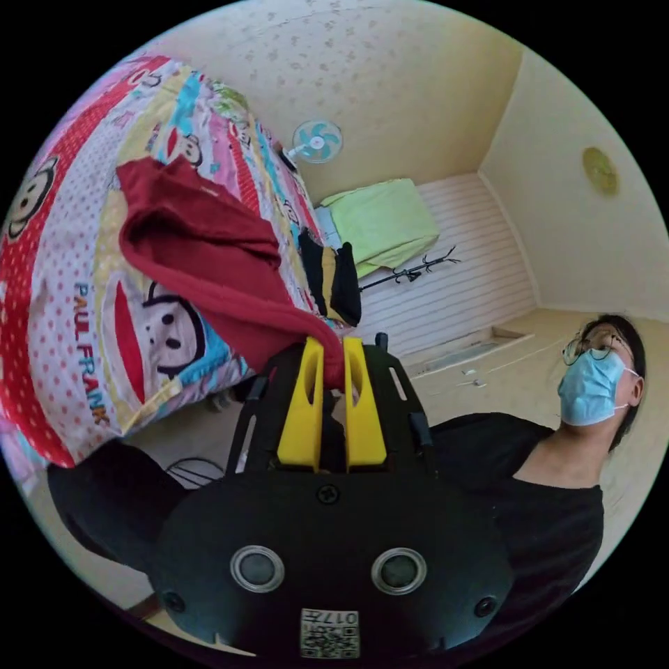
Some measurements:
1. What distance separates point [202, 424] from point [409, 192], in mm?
~3035 millimetres
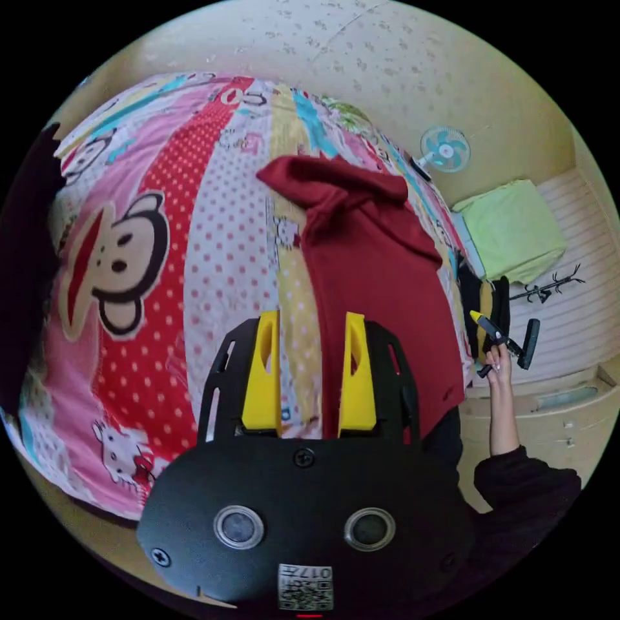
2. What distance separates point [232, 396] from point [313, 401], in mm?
~158 millimetres
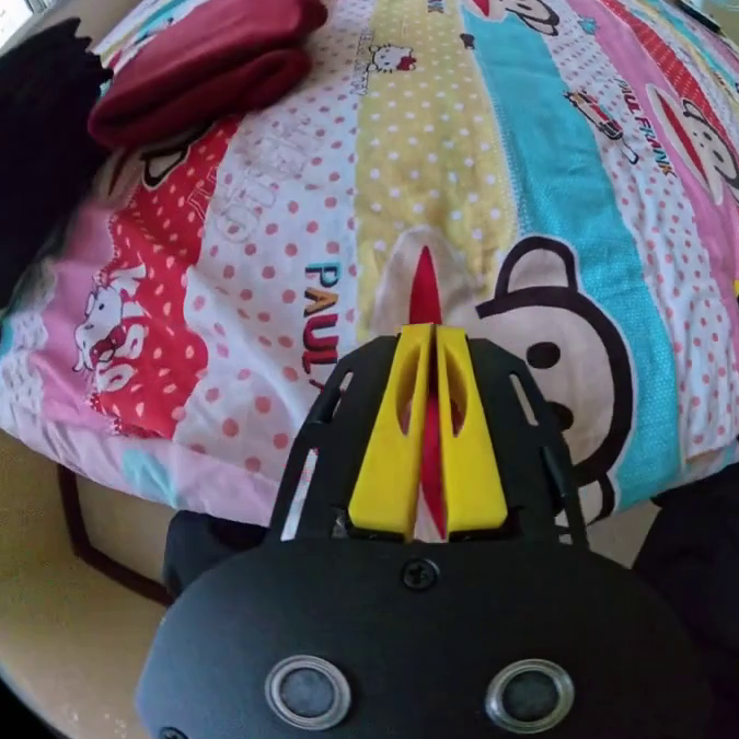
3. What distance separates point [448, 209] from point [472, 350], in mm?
~129 millimetres
